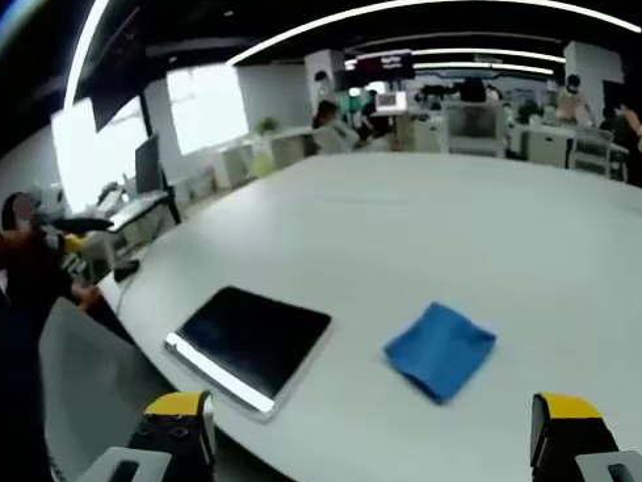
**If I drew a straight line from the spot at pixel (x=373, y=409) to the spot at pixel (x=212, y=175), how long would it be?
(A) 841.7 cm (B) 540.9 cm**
B

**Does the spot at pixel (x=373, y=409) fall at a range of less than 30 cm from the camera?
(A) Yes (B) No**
A

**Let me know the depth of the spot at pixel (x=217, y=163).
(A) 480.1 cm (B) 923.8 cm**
A

